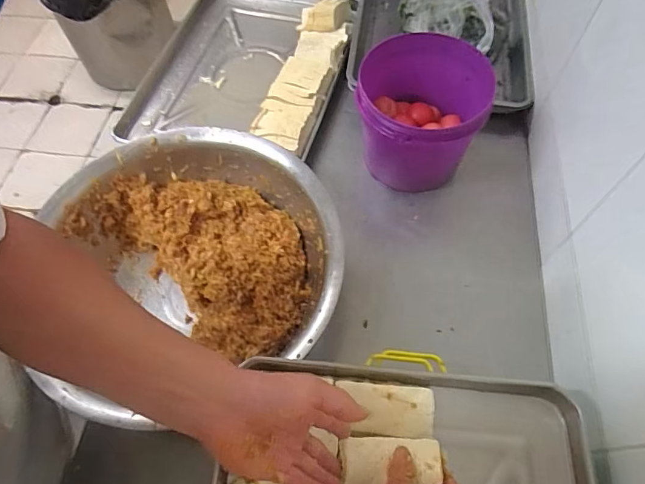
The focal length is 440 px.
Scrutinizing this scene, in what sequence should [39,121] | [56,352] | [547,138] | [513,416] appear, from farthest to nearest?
1. [39,121]
2. [547,138]
3. [513,416]
4. [56,352]

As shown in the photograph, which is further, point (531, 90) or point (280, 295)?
point (531, 90)

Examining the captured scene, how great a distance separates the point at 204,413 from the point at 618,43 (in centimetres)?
104.6

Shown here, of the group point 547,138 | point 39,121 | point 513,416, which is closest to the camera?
point 513,416

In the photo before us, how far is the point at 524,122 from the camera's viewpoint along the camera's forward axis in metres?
0.890

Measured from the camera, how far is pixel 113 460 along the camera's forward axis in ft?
2.048

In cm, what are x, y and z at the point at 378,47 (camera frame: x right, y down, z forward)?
(10.4, -36.1, 81.0)

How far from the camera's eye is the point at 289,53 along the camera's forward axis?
3.436 ft

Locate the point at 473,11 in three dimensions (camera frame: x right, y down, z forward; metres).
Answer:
(0.317, -0.486, 0.919)

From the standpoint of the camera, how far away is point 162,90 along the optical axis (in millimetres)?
991

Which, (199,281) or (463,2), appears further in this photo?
(463,2)

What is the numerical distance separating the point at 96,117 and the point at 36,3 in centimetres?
72.6

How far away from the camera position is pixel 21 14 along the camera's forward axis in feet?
6.770

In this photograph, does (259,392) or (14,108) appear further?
(14,108)

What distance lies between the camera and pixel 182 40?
1.069 m

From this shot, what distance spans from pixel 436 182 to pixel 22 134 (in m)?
1.903

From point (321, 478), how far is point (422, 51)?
0.704 meters

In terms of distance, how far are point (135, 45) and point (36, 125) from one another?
23.03 inches

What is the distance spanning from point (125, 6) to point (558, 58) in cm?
163.5

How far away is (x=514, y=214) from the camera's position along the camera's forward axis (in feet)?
2.666

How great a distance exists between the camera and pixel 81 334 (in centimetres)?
35.6

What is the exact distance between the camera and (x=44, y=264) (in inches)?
14.24

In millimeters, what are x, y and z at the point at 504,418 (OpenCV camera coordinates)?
(225, 218, 540)
